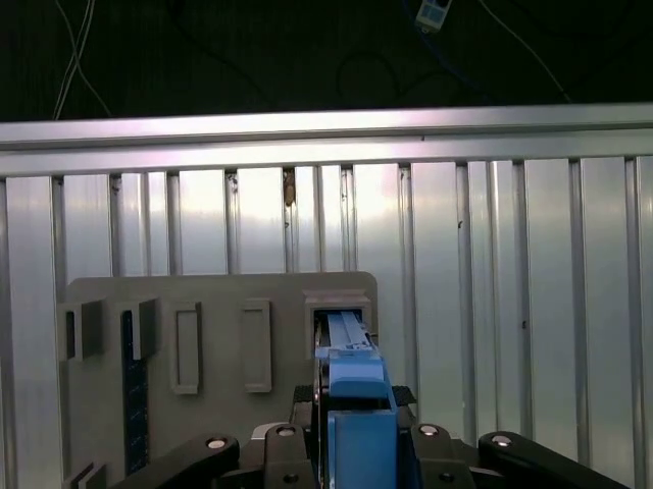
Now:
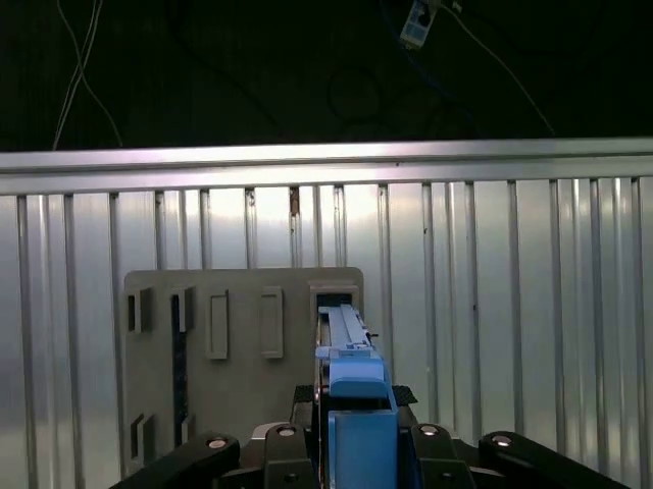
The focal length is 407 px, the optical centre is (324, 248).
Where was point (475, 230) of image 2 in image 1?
[526, 222]
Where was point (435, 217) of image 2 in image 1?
[472, 206]
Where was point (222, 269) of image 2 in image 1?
[195, 275]
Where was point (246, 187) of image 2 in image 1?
[227, 169]
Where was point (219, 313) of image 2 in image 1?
[189, 333]
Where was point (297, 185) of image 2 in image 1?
[293, 166]
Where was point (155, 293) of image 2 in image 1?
[107, 308]
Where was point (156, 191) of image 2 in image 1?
[112, 173]
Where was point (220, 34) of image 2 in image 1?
[223, 19]
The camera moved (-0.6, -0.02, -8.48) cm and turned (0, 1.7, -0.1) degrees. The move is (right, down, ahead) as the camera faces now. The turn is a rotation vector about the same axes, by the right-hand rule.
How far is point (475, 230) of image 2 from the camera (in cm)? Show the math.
In image 1: (526, 222)
Lens distortion: small
Without the rotation = (526, 222) rotated by (0, -1.7, 0.1) degrees = (511, 223)
Parallax in x = 511 − 475 = 36 px
Pixels from centre = 511 − 324 = 187 px
Depth = (focal length × move right − pixels from centre × move ahead) ÷ parallax = (407 × (-0.6) − 187 × (-8.48)) ÷ 36 = (-244.2 − (-1585.76)) ÷ 36 = 1341.56 ÷ 36 = 37.3 cm
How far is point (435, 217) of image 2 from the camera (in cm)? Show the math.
In image 1: (472, 206)
Lens distortion: small
Without the rotation = (472, 206) rotated by (0, -1.7, 0.1) degrees = (459, 207)
Parallax in x = 459 − 435 = 24 px
Pixels from centre = 459 − 324 = 135 px
Depth = (focal length × move right − pixels from centre × move ahead) ÷ parallax = (407 × (-0.6) − 135 × (-8.48)) ÷ 24 = (-244.2 − (-1144.8)) ÷ 24 = 900.6 ÷ 24 = 37.5 cm
